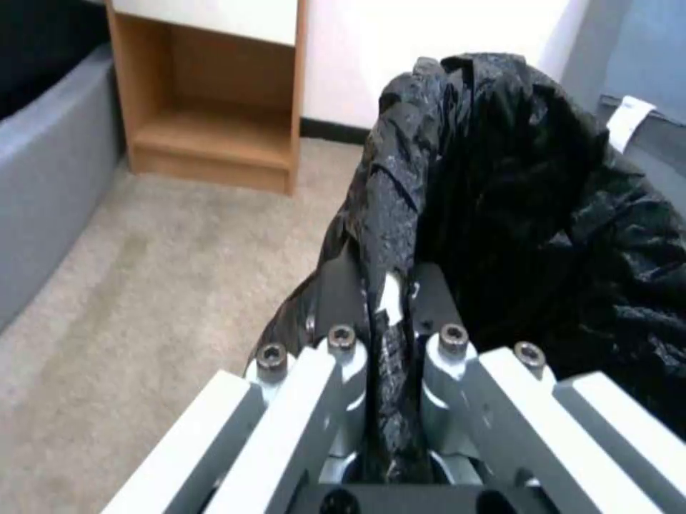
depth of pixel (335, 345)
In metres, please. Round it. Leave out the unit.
0.09

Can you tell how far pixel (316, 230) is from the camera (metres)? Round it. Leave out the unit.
0.81

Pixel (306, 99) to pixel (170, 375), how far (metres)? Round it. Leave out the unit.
0.80

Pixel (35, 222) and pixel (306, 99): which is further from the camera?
pixel (306, 99)

